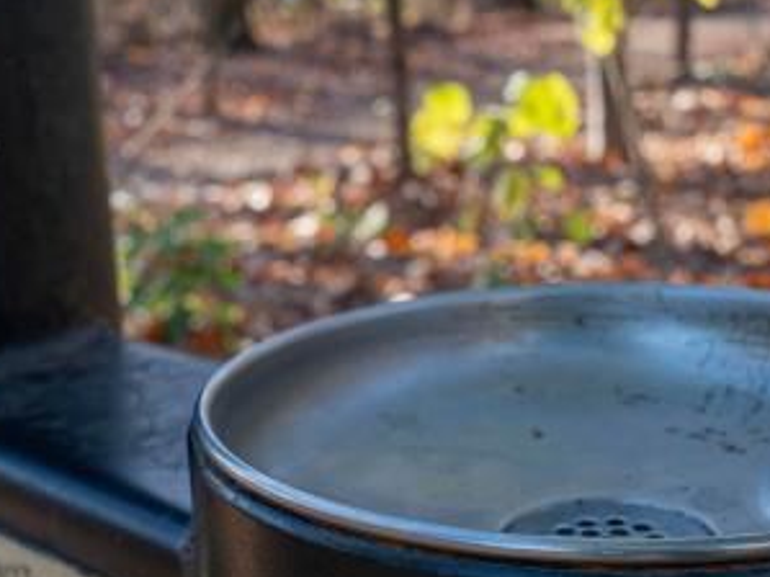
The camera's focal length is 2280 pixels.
(1) How far away from the viewer does the drain grate sit?
Solution: ~0.773 m
(2) What's the camera's distance to point (81, 173)?
Solution: ~1.023 m
(3) Work out how far point (81, 173) is from the drain grate at (606, 521).
Solution: ~0.353 m
(4) depth of point (500, 421)
Solution: ~0.869 m
